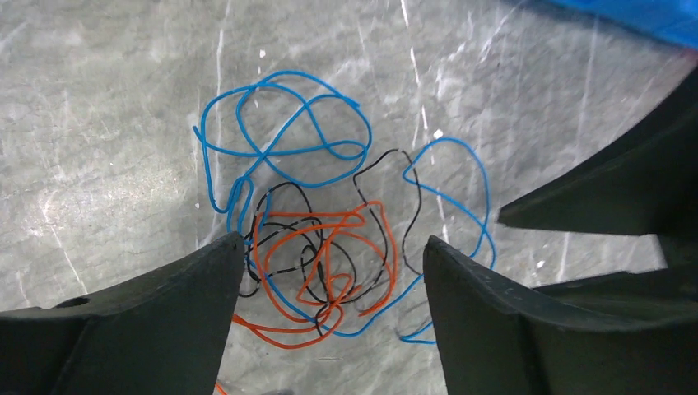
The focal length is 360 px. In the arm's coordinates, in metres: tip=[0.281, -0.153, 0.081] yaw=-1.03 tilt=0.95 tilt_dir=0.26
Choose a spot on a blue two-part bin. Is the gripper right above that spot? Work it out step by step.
Blue two-part bin: at (665, 18)
Where the gripper would land: (295, 228)
Offset right in the image ≈ 0.274 m
Offset up in the image ≈ 0.162 m
Image right, in the arm's axes = (cos(yaw), sin(yaw)) = (cos(-1.03), sin(-1.03)) = (0.515, -0.857)
Image up, in the arm's axes = (-sin(yaw), cos(yaw)) = (0.857, 0.515)
Move = offset right × image right + offset up × image up = 0.274 × (0.515, -0.857) + 0.162 × (0.857, 0.515) = (0.280, -0.151) m
New position = tip + move = (0.281, -0.153) + (0.280, -0.151) = (0.561, -0.304) m
Distance to move = √(0.280² + (-0.151)²) = 0.318 m
Lined up (within 0.02 m)? 0.318 ≥ 0.02, so no
